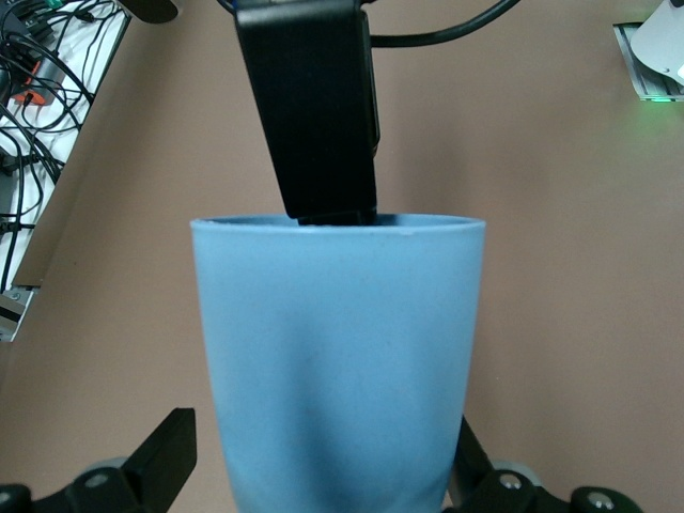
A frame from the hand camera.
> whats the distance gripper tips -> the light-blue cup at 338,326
approx. 84 millimetres
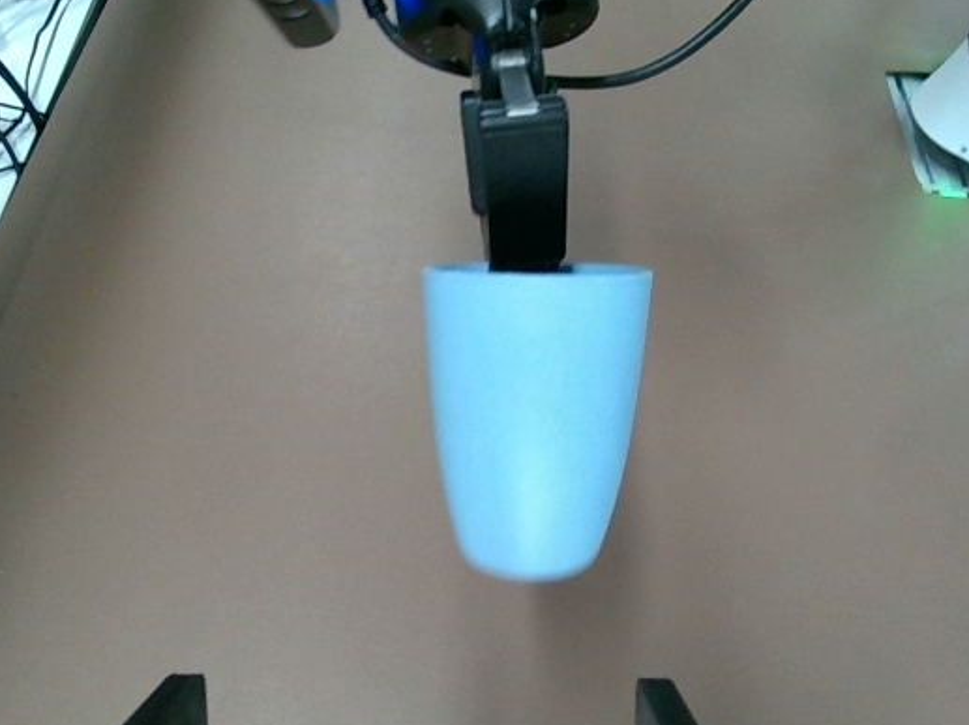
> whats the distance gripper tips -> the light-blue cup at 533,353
approx. 146 millimetres
